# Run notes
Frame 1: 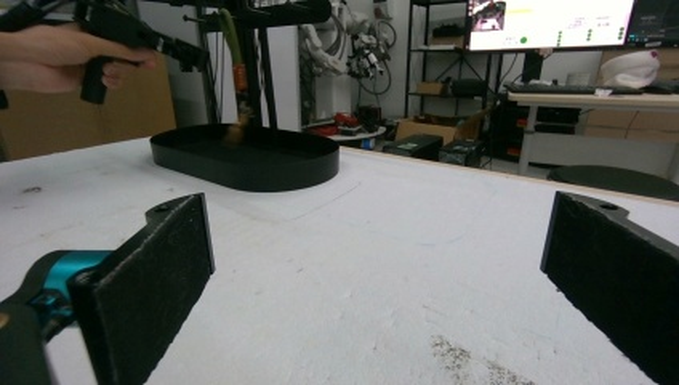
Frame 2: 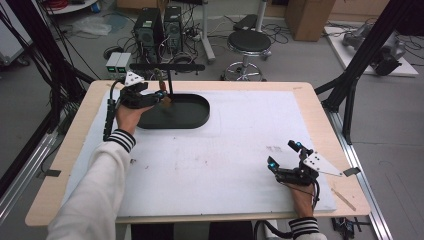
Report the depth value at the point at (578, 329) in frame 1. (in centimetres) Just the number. 18.1
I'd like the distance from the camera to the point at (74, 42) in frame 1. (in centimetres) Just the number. 34.7
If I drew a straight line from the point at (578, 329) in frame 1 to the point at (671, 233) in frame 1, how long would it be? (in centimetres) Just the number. 17.1
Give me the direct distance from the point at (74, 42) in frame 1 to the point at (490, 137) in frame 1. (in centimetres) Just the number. 281.2
